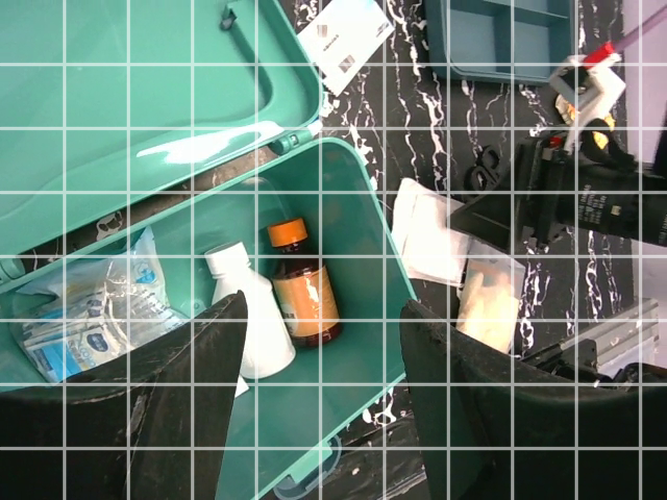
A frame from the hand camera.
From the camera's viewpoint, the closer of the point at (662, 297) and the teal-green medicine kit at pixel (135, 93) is the teal-green medicine kit at pixel (135, 93).
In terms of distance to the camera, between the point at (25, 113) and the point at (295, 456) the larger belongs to the point at (295, 456).
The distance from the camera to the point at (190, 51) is 9 inches.
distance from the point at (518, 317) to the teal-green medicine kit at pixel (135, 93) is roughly 19 inches
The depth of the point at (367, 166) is 15 inches.
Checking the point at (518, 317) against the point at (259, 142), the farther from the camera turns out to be the point at (518, 317).
